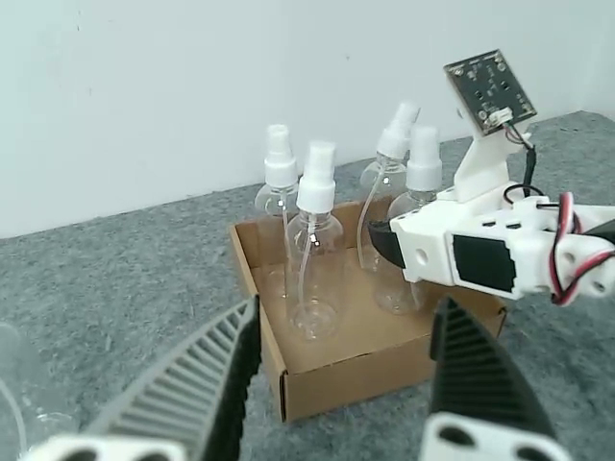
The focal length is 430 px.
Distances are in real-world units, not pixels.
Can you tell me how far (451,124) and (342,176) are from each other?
0.563 ft

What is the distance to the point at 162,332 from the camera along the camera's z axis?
0.330m

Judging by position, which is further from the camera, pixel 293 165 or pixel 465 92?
pixel 293 165

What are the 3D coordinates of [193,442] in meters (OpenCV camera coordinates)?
(-0.020, 0.037, 0.077)

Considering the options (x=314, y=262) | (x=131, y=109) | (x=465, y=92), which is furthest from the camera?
(x=131, y=109)

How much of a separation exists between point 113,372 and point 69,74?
0.874ft

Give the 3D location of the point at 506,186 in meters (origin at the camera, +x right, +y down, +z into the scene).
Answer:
(0.110, -0.026, 0.238)

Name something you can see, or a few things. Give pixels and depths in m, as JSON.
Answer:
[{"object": "pale wall", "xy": [145, 86], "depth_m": 0.419}]

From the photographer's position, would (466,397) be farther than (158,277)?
No

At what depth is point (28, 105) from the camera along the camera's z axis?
393mm

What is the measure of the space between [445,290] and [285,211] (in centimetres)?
14.0

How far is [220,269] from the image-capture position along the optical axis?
385mm

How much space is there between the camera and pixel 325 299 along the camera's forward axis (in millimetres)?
322

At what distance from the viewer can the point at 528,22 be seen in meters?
0.537

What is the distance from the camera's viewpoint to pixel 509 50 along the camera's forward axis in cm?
55.2

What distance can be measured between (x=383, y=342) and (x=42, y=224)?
365mm

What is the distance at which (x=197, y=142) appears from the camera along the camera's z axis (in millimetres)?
468

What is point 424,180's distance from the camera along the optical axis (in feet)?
1.037
